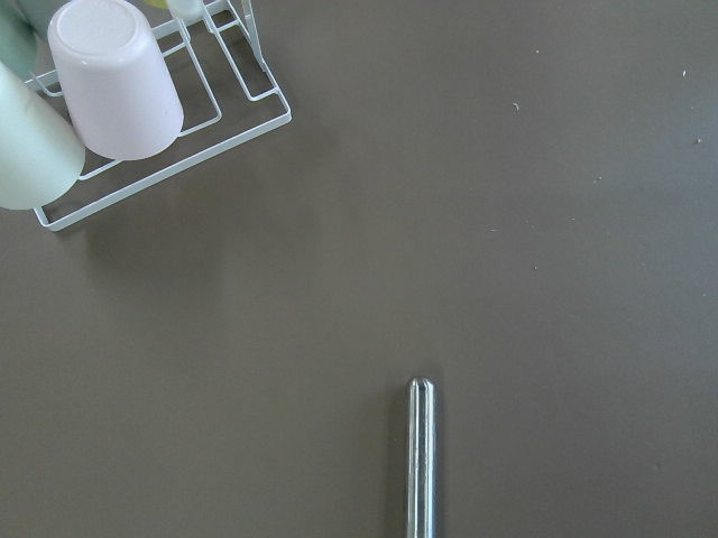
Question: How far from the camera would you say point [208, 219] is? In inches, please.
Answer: Somewhere near 17.6 in.

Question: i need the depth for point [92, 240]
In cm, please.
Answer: Approximately 43.7 cm.

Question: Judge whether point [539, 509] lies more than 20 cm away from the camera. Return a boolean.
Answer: True

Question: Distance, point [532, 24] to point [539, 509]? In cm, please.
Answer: Around 44.2 cm, point to point.

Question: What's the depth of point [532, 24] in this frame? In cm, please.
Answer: Somewhere near 50.8 cm.

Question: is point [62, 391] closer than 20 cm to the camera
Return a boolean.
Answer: False

